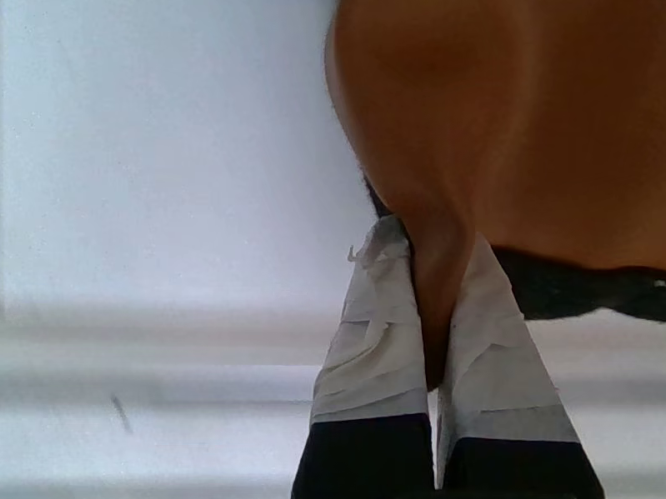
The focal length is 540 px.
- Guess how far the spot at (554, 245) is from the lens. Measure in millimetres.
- Roughly 170 millimetres from the viewpoint.
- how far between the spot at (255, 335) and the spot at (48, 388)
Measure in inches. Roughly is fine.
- Somewhere around 3 inches.
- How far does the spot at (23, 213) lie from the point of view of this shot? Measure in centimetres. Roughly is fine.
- I'd estimate 18 centimetres.
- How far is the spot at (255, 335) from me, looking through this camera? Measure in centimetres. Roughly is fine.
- Roughly 22 centimetres from the viewpoint.
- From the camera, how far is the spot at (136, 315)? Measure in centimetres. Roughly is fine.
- Roughly 22 centimetres.
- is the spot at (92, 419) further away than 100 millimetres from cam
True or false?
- true
